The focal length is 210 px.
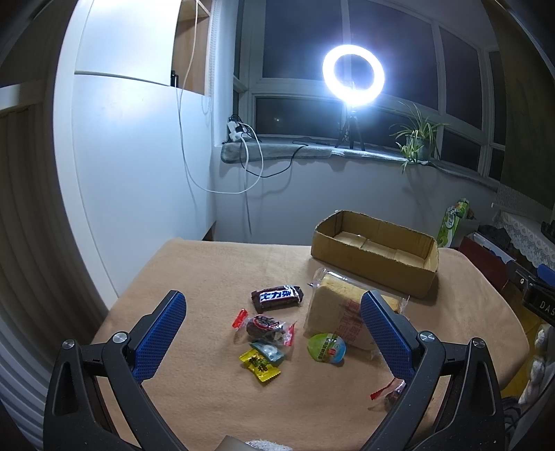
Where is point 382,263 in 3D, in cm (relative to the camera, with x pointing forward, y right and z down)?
(33.5, 18.9, 5.8)

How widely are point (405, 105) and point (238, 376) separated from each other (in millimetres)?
1850

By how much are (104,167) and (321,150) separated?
0.70 metres

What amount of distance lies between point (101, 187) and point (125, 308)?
0.670 feet

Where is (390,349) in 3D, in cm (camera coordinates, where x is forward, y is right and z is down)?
(6.9, 4.8, 5.0)

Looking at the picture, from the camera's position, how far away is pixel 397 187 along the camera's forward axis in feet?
2.58

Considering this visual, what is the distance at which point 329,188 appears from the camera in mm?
815

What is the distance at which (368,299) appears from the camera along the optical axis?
98 millimetres

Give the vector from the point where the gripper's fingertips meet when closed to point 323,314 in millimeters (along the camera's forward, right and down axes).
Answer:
(115, 62, 70)

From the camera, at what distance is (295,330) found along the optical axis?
27.6 cm

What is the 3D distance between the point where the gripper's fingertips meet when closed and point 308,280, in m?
0.26

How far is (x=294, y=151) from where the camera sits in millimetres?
762

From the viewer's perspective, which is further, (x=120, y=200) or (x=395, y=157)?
(x=395, y=157)

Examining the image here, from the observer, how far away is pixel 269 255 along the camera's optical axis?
443mm

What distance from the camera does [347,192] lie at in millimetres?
816

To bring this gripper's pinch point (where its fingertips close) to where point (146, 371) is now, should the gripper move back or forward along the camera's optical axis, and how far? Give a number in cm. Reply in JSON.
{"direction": "back", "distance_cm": 7.2}

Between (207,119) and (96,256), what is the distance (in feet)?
2.03

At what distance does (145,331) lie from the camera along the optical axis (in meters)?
0.07

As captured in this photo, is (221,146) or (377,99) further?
(377,99)

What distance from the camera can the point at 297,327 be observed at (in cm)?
28.1

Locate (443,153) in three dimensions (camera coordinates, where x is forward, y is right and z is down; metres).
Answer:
(1.343, 1.485, -0.673)

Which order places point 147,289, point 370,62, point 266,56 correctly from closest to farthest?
point 147,289
point 370,62
point 266,56

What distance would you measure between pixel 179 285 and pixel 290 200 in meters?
0.60

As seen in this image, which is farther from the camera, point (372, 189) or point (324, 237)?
point (372, 189)

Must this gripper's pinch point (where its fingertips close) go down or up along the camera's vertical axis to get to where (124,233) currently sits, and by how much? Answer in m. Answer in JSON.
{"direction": "up", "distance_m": 0.029}

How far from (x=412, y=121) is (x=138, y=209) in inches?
70.60

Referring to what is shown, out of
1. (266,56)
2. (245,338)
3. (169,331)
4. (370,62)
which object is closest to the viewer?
(169,331)
